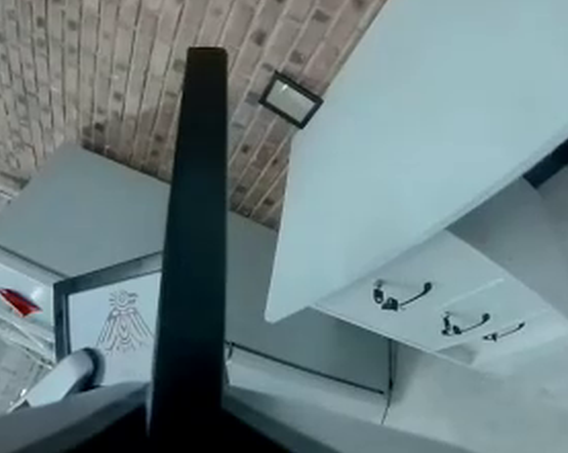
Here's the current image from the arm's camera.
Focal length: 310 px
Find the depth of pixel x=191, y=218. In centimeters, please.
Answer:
9.4 cm
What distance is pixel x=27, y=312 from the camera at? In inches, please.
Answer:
32.2 in
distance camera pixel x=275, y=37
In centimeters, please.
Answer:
75.8 cm
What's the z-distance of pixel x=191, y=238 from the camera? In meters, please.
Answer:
0.092 m
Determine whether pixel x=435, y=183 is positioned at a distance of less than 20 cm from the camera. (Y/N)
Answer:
N
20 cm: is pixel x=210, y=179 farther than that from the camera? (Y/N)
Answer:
N
